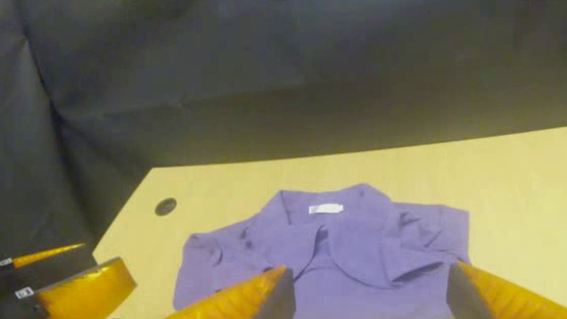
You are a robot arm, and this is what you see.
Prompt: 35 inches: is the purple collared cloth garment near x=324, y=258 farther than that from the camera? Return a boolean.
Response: false

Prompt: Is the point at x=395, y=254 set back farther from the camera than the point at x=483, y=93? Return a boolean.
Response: false

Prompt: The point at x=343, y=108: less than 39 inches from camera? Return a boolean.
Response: true

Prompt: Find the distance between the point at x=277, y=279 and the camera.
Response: From the lens, the point at x=277, y=279 is about 6.0 inches away.

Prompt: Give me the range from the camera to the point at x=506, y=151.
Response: The distance between the lens and the point at x=506, y=151 is 19.5 inches.

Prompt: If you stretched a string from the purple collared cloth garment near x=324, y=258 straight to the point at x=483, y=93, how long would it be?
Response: The point at x=483, y=93 lies at a distance from the purple collared cloth garment near x=324, y=258 of about 16.2 inches.

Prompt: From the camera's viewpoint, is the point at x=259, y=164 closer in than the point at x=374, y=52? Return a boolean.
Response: false

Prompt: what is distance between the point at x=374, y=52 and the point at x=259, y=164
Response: A straight line from the point at x=374, y=52 to the point at x=259, y=164 would be 14.5 inches long.

